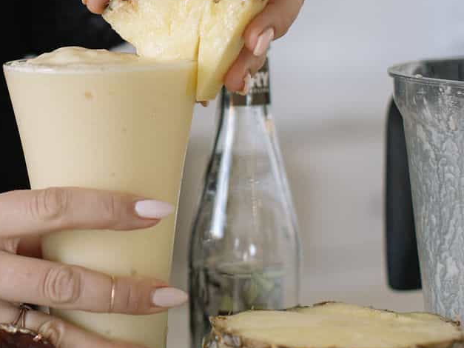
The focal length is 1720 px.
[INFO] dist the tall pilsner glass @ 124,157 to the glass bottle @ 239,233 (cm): 11.8
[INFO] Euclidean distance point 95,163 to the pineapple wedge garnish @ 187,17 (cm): 7.7
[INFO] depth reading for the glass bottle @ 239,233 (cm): 86.3
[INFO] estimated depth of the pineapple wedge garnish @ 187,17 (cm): 77.3
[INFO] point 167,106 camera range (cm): 77.2
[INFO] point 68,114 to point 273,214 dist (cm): 15.4
